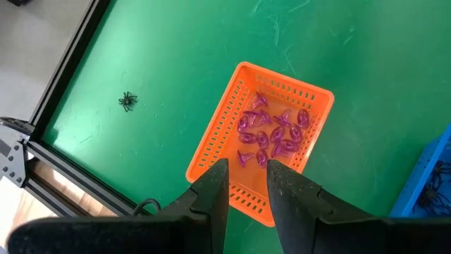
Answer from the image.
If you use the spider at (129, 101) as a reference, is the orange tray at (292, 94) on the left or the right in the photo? Right.
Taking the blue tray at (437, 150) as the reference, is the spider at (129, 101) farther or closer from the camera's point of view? Farther.
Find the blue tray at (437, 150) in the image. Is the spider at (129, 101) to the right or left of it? Left.
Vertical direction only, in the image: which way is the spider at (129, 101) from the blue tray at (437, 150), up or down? Up.
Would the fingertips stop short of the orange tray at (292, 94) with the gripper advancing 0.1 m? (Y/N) Y.
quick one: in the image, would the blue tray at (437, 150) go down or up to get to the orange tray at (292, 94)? Up.
